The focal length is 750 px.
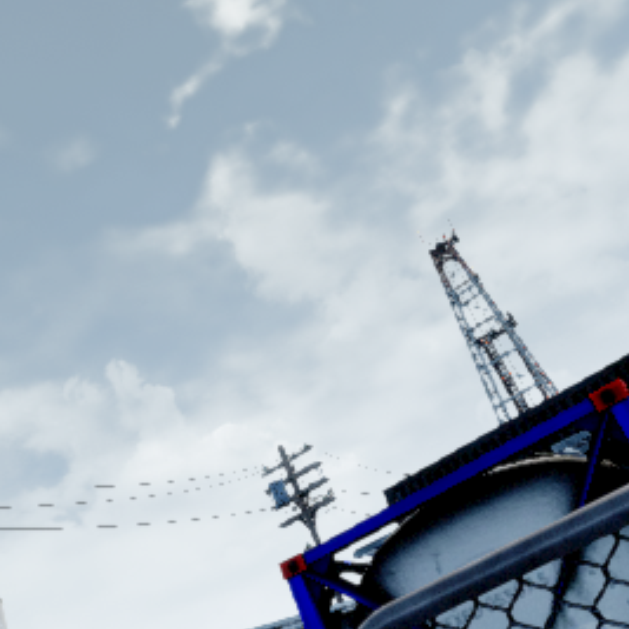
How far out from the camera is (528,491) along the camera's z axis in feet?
17.3

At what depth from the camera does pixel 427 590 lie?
5.20 feet

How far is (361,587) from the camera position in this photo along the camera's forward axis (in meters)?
5.86

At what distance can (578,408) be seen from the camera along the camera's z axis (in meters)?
5.04

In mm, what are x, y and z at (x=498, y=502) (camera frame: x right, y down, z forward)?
(1330, 1376, 5365)

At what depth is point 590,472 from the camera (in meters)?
4.93

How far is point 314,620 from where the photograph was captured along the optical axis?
5741mm

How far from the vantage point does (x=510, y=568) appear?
150cm

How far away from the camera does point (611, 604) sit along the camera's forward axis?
15.6ft

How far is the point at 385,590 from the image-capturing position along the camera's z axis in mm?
5681
